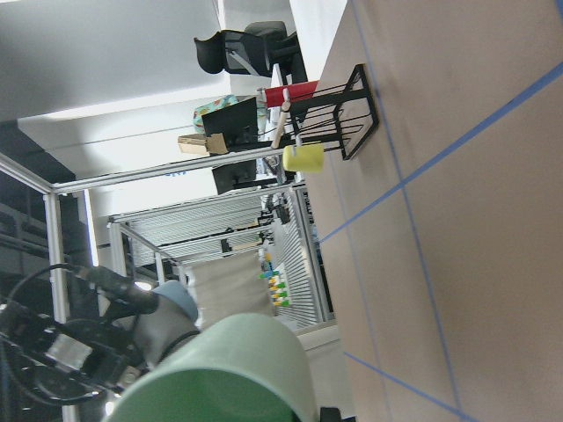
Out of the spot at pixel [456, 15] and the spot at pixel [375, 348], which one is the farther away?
spot at pixel [375, 348]

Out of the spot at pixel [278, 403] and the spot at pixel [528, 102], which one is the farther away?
spot at pixel [528, 102]

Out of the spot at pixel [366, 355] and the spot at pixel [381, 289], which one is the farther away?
spot at pixel [366, 355]

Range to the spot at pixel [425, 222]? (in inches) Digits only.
26.8

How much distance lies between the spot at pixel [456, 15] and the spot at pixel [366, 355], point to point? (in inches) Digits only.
37.9

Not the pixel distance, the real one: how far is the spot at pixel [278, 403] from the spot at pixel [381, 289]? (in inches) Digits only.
31.6

